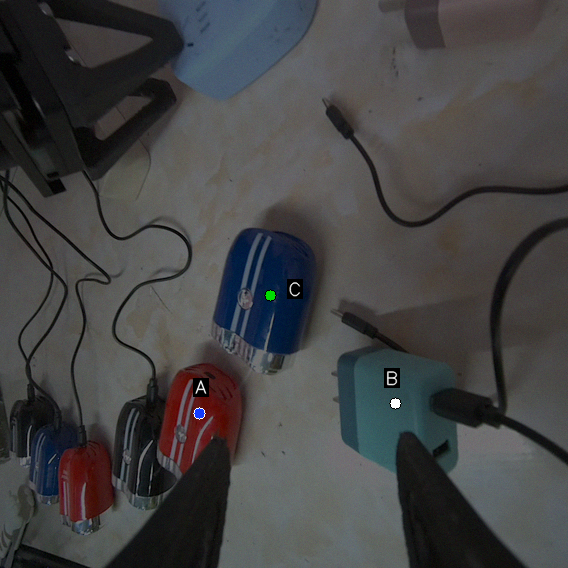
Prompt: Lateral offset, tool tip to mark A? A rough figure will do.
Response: 7 centimetres to the left.

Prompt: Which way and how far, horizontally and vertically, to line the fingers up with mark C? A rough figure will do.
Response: 2 centimetres to the left and 1 centimetre up.

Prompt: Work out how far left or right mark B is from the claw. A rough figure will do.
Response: 3 centimetres to the right.

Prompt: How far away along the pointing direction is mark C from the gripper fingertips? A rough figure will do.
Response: 8 centimetres.

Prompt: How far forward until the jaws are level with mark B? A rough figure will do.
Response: 3 centimetres.

